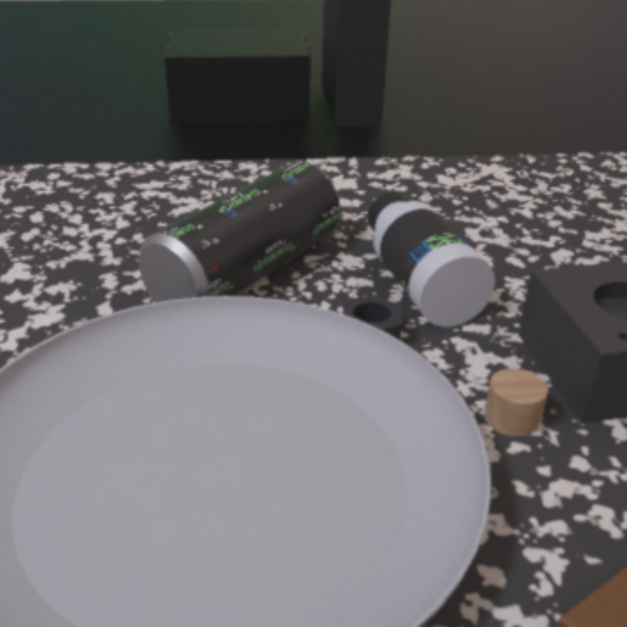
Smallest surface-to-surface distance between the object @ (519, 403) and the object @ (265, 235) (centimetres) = 15.0
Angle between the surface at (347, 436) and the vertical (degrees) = 90
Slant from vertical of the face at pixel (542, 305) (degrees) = 0
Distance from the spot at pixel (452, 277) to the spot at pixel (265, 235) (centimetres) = 10.9
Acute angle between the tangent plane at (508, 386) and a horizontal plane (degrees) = 0
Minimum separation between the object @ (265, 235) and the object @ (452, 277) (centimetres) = 1.8
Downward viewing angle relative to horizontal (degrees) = 34
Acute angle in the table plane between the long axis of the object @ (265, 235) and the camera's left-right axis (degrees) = 54
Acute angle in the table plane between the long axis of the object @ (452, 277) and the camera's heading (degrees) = 18
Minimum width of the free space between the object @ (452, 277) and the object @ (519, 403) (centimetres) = 6.7
